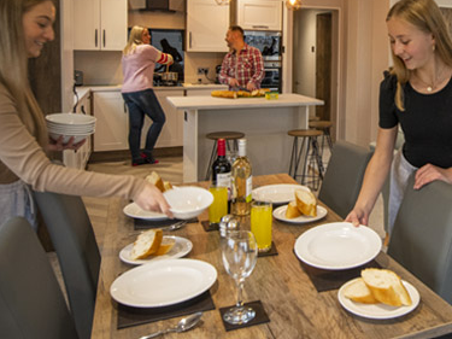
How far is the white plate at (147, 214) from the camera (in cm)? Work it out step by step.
Opposite edges: (126, 204), (164, 218)
True size ~ 15.4 cm
Size in pixels = sqrt((164 - 126)**2 + (218 - 204)**2) = 40 px
Focal length ~ 500 px
Depth = focal length * true size / size in pixels = 500 * 15.4 / 40 = 192.5 cm
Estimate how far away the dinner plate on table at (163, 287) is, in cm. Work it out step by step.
Opposite edges: (110, 292), (217, 274)
True size ~ 29.5 cm
Size in pixels = sqrt((217 - 110)**2 + (292 - 274)**2) = 109 px
Depth = focal length * true size / size in pixels = 500 * 29.5 / 109 = 135.3 cm
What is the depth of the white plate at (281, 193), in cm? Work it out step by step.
Opposite edges: (251, 196), (311, 192)
True size ~ 26.2 cm
Size in pixels = sqrt((311 - 251)**2 + (196 - 192)**2) = 60 px
Depth = focal length * true size / size in pixels = 500 * 26.2 / 60 = 218.3 cm
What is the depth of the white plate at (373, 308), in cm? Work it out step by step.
Opposite edges: (336, 297), (420, 302)
True size ~ 20.6 cm
Size in pixels = sqrt((420 - 336)**2 + (302 - 297)**2) = 84 px
Depth = focal length * true size / size in pixels = 500 * 20.6 / 84 = 122.6 cm
